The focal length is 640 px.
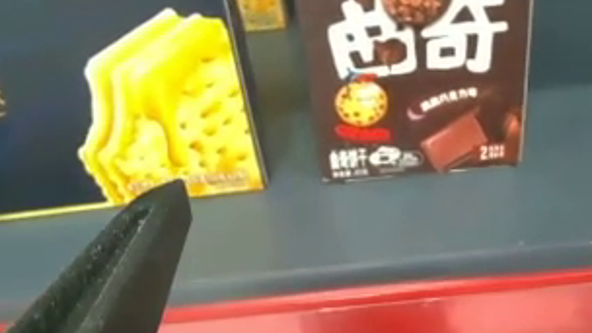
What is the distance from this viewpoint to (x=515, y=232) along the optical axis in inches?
9.41

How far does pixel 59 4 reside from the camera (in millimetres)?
250

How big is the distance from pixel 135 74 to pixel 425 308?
0.143m

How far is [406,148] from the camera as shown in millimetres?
273

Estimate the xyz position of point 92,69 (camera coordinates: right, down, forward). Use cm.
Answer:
(-7.6, -3.6, 26.1)

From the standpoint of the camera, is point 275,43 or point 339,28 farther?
point 275,43

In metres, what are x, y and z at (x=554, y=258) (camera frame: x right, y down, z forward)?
(0.098, 0.034, 0.229)

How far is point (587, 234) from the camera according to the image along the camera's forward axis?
0.231m

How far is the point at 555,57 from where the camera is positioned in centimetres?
35.8

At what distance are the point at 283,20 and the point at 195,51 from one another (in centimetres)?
19.3

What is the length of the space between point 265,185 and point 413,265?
8.4 centimetres

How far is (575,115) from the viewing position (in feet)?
0.999

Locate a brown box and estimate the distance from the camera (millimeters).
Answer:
[415, 22], 243 millimeters

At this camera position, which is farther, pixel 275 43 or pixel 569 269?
pixel 275 43

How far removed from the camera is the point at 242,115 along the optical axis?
0.884ft

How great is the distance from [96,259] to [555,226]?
19.0 centimetres

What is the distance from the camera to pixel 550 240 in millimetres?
233

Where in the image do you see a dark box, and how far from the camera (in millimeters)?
(18, 73), 264 millimeters
